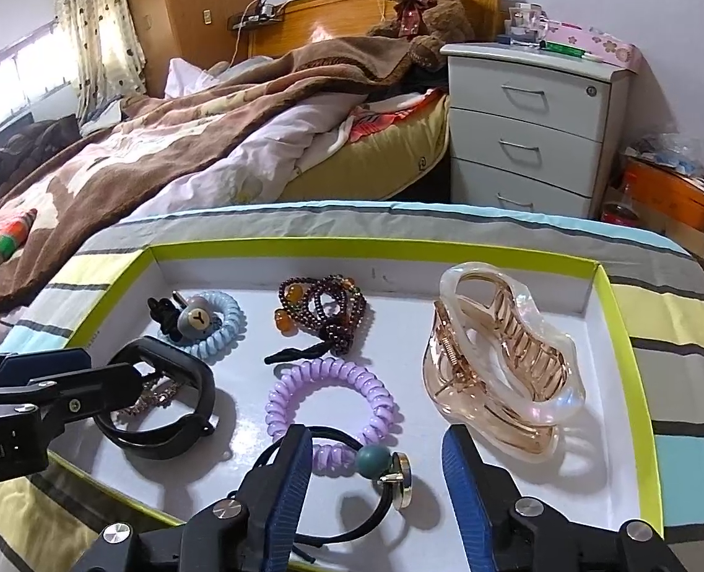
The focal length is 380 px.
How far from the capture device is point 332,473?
0.13 m

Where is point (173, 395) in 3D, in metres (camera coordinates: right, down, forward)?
(-0.090, 0.051, 0.169)

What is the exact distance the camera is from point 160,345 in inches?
6.38

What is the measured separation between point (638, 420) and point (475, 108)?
0.87 meters

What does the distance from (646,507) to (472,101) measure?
901 mm

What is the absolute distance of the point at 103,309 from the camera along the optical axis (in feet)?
0.65

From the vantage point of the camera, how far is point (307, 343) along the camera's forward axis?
186 millimetres

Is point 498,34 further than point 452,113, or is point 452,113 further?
point 498,34

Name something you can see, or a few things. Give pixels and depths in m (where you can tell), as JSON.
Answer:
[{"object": "black band", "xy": [192, 377]}, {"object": "green bead", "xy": [374, 460], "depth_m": 0.119}, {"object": "light blue coil tie", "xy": [226, 312]}, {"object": "purple coil tie", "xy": [328, 374]}]

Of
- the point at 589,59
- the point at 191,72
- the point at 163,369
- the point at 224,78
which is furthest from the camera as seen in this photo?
the point at 191,72

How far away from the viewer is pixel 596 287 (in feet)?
0.53

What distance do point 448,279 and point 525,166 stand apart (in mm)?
784

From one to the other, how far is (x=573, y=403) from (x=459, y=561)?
66mm

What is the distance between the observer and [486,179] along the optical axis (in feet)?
2.94

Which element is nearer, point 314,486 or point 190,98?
point 314,486

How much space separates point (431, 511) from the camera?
0.12m

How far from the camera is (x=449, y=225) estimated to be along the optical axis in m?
0.26

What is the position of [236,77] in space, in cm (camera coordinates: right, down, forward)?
(-41.0, -74.8, 116.1)
